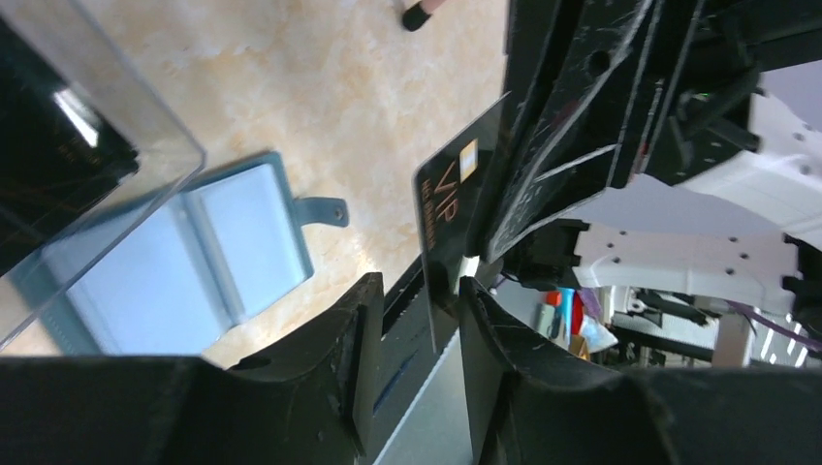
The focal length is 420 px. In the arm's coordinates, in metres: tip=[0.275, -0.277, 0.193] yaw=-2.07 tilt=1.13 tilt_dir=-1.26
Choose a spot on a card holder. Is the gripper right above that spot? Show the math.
Card holder: pixel (194, 252)
Going straight down, the gripper lands at: (417, 286)
Gap right in the picture ≈ 0.013 m, after correcting for the viewing angle (in raw pixels, the point is left of the landing spot)
Gap up in the picture ≈ -0.011 m, after correcting for the viewing angle (in raw pixels, the point is above the landing spot)
Picture right, in the arm's axes = (cos(yaw), sin(yaw)) = (cos(-2.07), sin(-2.07)) = (-0.479, -0.878)
Picture up, in the arm's axes = (-sin(yaw), cos(yaw)) = (0.878, -0.479)
Move = gap right × picture right + gap up × picture up = 0.013 × (-0.479, -0.878) + (-0.011) × (0.878, -0.479) = (-0.016, -0.006) m
New position = tip + move = (0.275, -0.277) + (-0.016, -0.006) = (0.259, -0.283) m
Length of the move = √((-0.016)² + (-0.006)²) = 0.017 m
Lined up (within 0.02 m)? 0.017 < 0.02, so yes
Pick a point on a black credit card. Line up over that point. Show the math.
Black credit card: pixel (448, 208)
Going straight down, the gripper lands at: (417, 286)
Gap right in the picture ≈ -0.006 m, after correcting for the viewing angle (in raw pixels, the point is right of the landing spot)
Gap up in the picture ≈ 0.029 m
Picture right, in the arm's axes = (cos(yaw), sin(yaw)) = (cos(-2.07), sin(-2.07)) = (-0.479, -0.878)
Picture up, in the arm's axes = (-sin(yaw), cos(yaw)) = (0.878, -0.479)
Move = gap right × picture right + gap up × picture up = -0.006 × (-0.479, -0.878) + 0.029 × (0.878, -0.479) = (0.028, -0.009) m
New position = tip + move = (0.275, -0.277) + (0.028, -0.009) = (0.303, -0.286) m
Length of the move = √(0.028² + (-0.009)²) = 0.029 m
Lined up before moving (within 0.02 m)? 0.029 ≥ 0.02, so no
